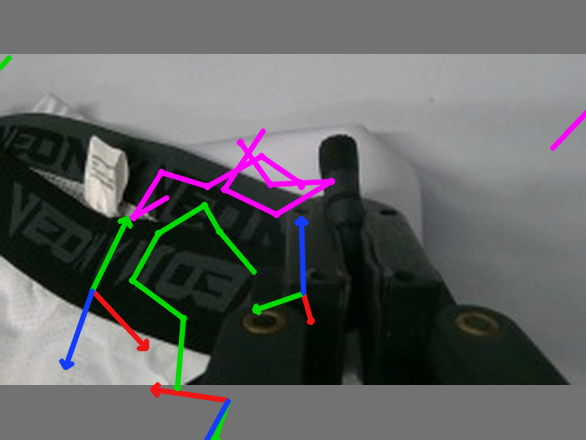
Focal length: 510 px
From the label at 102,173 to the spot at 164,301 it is 6.4 centimeters.
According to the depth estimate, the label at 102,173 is 19.4 centimeters from the camera.
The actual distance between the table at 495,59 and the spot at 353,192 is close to 8.3 centimeters.
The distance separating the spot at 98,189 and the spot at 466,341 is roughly 16.4 centimeters.
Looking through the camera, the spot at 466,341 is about 6.9 centimeters away.
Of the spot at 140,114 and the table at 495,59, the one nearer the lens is the table at 495,59.
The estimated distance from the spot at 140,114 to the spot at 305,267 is 18.4 centimeters.
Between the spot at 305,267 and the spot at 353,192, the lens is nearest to the spot at 305,267.
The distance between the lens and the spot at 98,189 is 19.6 centimeters.
